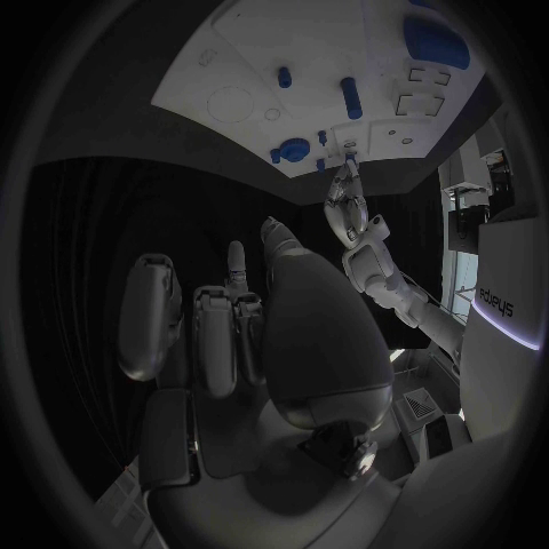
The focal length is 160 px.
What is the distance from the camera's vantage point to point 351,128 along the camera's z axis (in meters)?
0.192

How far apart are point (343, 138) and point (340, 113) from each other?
60mm

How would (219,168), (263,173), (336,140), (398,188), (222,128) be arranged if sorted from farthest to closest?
(398,188) → (263,173) → (219,168) → (336,140) → (222,128)

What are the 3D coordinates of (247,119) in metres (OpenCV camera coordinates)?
(-0.036, -0.185, 0.183)

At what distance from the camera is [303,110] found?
157 millimetres

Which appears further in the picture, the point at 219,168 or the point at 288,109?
the point at 219,168

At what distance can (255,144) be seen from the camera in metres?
0.250

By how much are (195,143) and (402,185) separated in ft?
2.334

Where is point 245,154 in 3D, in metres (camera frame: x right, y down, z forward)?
(-0.056, -0.205, 0.289)

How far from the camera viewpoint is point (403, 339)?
966mm

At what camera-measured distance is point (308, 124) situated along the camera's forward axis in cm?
20.2

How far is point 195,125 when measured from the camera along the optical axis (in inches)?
6.88

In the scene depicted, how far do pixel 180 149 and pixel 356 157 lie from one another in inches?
14.65

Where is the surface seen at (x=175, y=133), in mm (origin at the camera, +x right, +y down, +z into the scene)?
(-153, -180, 175)

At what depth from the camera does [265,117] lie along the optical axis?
18.3cm

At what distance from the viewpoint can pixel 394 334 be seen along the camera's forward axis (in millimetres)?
1017

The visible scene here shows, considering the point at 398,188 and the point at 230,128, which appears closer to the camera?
the point at 230,128

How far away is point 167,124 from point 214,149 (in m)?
0.108

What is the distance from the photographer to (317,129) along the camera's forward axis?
0.710 ft

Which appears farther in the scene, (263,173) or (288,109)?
(263,173)

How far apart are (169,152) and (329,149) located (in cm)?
31.8

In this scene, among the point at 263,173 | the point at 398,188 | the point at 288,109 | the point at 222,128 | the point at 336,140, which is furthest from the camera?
the point at 398,188

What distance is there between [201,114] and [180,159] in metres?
0.132
